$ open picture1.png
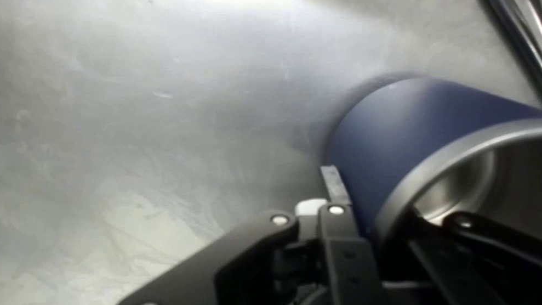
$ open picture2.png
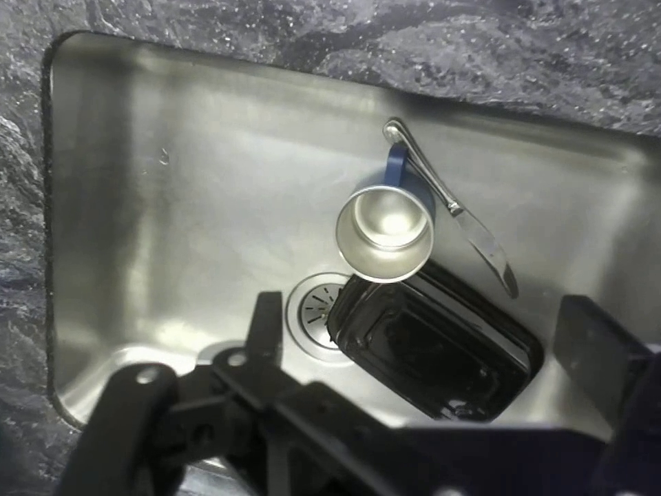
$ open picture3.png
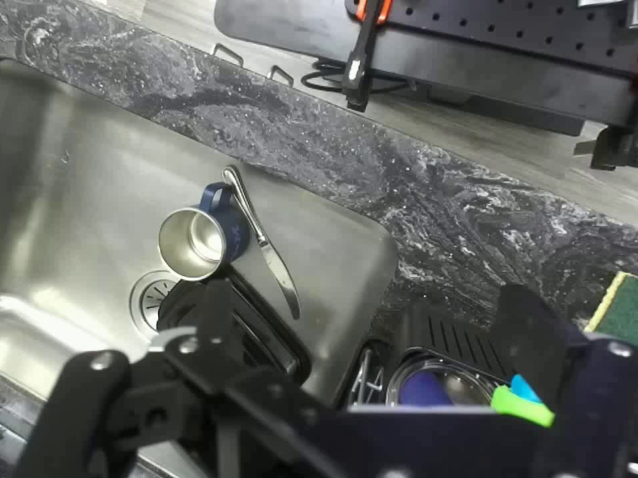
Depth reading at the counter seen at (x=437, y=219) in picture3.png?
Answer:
49.2 centimetres
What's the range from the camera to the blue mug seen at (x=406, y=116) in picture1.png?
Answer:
14.7 centimetres
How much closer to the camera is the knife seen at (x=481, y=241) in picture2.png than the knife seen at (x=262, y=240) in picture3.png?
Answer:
12.9 centimetres
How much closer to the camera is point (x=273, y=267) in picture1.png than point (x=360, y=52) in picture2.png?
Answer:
24.2 centimetres
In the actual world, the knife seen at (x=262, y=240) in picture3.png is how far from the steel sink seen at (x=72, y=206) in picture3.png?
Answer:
30.3 centimetres
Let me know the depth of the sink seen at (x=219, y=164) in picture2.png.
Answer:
55.9 centimetres
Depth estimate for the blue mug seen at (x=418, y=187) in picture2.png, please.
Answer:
48.0 centimetres
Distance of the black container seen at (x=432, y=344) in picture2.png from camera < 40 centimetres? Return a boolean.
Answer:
False
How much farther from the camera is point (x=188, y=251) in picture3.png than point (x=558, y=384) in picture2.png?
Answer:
8.3 centimetres
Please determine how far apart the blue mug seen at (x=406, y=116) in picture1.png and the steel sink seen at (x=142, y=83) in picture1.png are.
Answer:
12.0 centimetres
